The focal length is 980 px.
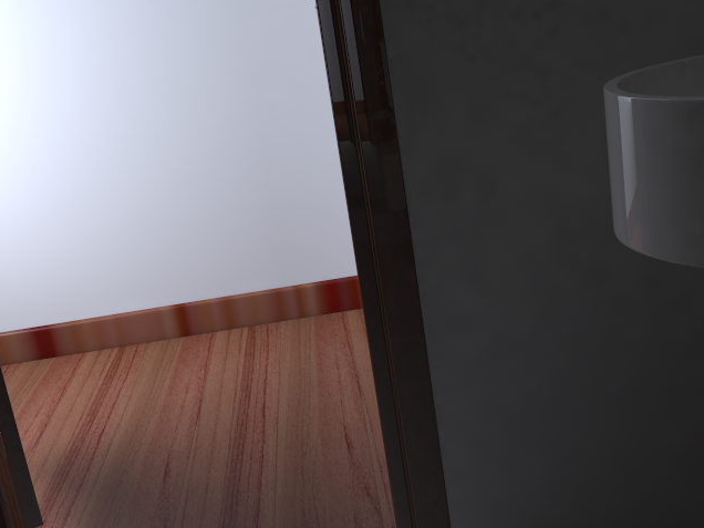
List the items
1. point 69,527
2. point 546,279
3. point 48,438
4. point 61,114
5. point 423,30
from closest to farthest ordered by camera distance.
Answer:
point 423,30, point 546,279, point 69,527, point 48,438, point 61,114

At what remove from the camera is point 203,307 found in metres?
3.20

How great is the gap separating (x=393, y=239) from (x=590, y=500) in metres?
0.59

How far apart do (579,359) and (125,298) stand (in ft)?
6.31

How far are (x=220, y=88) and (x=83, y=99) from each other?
0.43 m

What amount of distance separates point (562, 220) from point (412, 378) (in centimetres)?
35

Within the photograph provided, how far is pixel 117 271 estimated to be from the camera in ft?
10.4

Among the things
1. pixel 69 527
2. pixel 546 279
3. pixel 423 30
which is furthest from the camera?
pixel 69 527

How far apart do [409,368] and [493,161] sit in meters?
0.36

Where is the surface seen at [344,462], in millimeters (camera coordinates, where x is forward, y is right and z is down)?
(2201, -16, 446)

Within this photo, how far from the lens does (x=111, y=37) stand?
2980mm

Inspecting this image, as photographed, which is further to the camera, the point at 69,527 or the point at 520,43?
the point at 69,527

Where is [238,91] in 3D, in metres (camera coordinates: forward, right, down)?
(3.04, -0.35, -0.53)

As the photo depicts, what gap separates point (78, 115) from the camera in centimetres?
304

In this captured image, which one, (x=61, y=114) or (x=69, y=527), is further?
(x=61, y=114)

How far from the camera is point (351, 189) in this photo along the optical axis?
1.61 meters

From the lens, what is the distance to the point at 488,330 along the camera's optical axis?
5.29ft

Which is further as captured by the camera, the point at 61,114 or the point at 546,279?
the point at 61,114

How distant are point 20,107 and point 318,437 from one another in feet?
4.82

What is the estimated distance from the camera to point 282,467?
2.22 metres

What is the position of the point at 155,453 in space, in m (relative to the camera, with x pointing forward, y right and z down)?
(2.39, -0.48, 0.47)

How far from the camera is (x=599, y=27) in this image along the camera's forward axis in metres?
1.49

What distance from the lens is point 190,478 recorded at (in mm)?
2231
